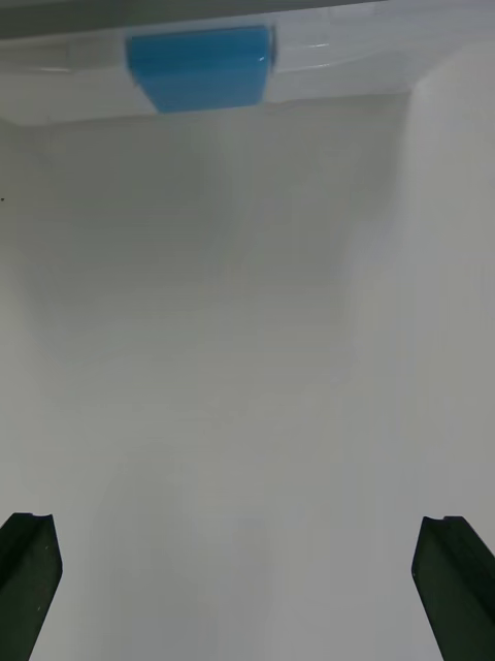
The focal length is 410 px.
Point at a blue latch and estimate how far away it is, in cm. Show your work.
Pixel: (201, 63)
Endpoints: (132, 75), (271, 64)
Size in the image = sqrt((271 - 132)**2 + (75 - 64)**2) = 139 px
Physical size ~ 4.9 cm
Depth = focal length * physical size / size in the image = 410 * 4.9 / 139 = 14.5 cm
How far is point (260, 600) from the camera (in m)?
0.29
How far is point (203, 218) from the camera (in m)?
0.24
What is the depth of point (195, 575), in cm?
28.4
